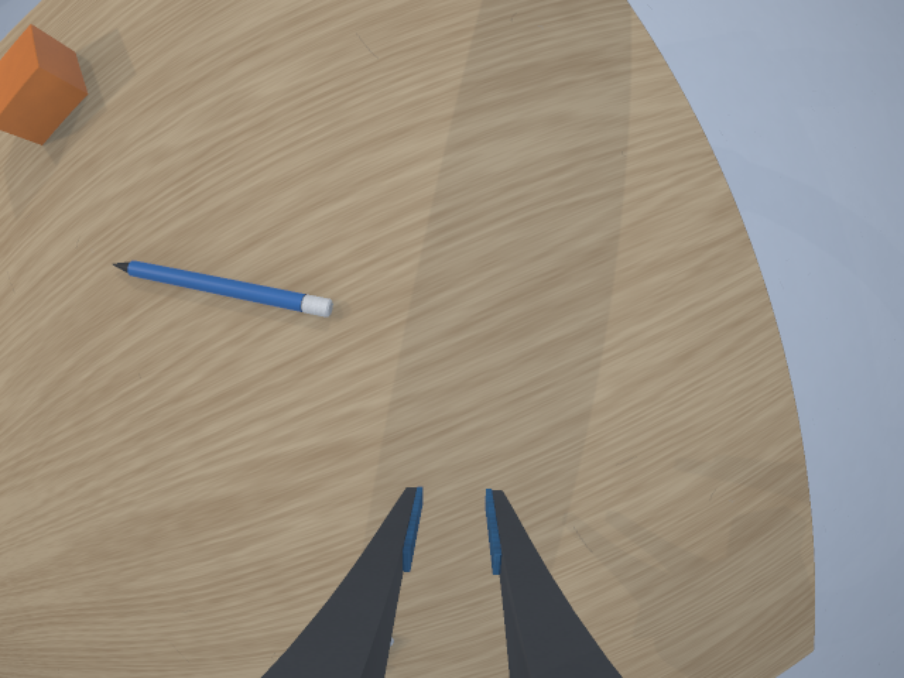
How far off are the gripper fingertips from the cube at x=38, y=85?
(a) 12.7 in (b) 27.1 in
(a) 12.7 in
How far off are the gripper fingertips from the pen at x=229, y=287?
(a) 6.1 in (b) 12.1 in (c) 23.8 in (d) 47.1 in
(a) 6.1 in
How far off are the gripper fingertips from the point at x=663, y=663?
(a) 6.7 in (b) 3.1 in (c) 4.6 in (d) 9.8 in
(d) 9.8 in
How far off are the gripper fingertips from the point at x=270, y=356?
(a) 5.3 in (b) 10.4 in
(a) 5.3 in
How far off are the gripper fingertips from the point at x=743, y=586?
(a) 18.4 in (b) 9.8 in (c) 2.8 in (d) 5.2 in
(b) 9.8 in
